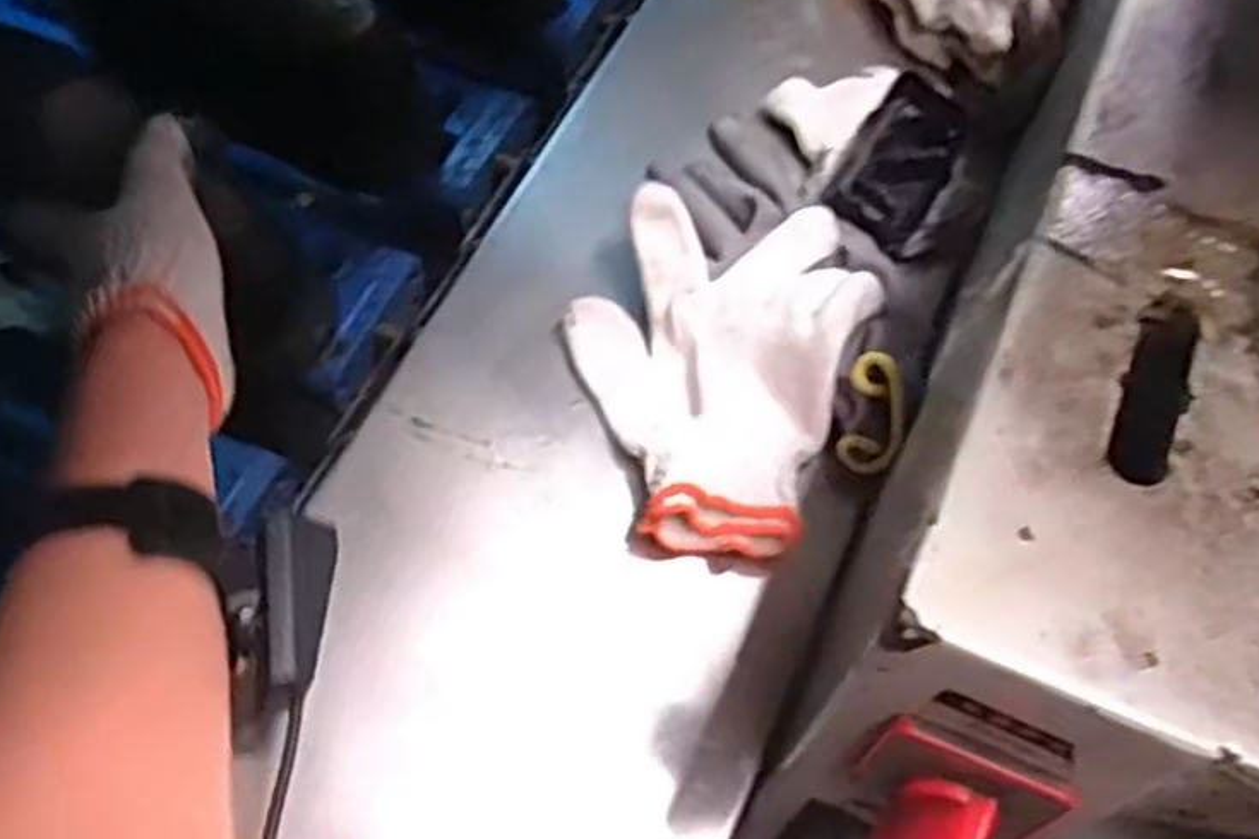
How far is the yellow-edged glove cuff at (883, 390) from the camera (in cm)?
50.2
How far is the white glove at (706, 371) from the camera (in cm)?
51.8
